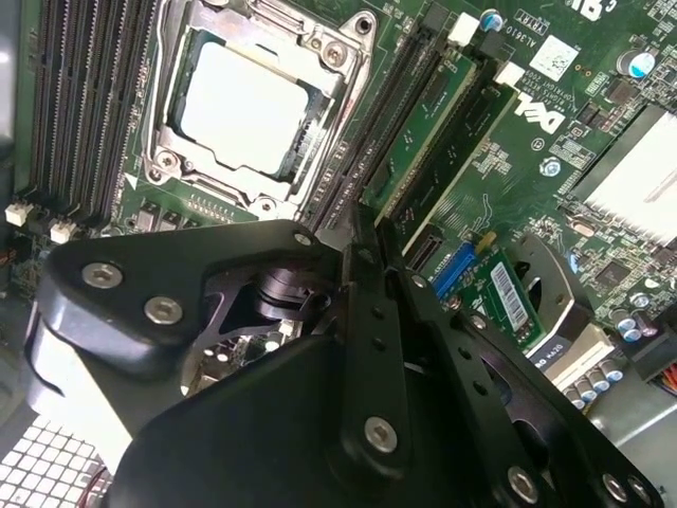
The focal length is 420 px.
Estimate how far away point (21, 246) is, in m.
0.213
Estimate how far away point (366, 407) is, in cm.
6.8
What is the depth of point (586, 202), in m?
0.165
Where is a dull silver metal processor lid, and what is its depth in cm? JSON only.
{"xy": [245, 106], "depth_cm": 16.1}
